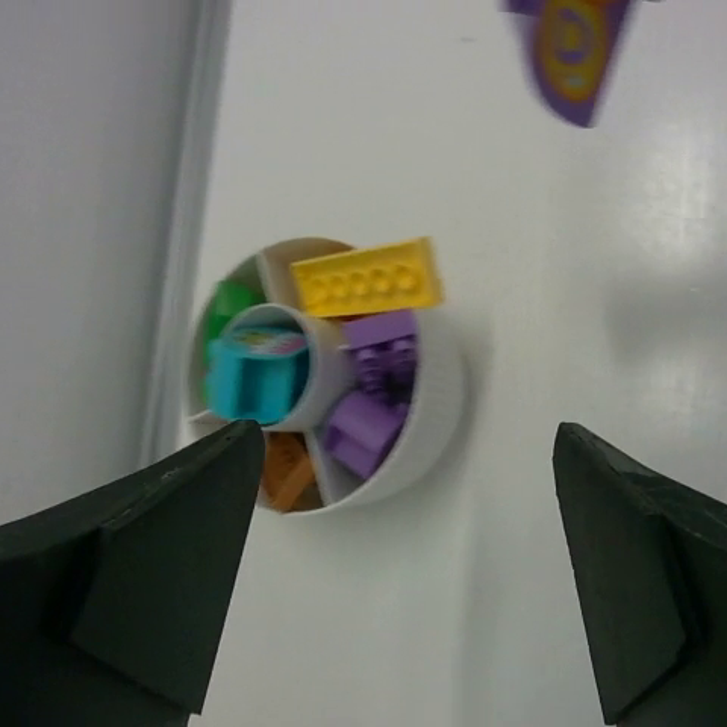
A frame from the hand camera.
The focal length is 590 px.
### Verify: TCP axis passes within 0.05 m of the dish @ (432,417).
A: Yes
B: No
B

### How far must the end effector move forward until its tips are level with the dish @ (432,417)?
A: 0.574 m
B: 0.092 m
C: 0.170 m
D: 0.312 m
B

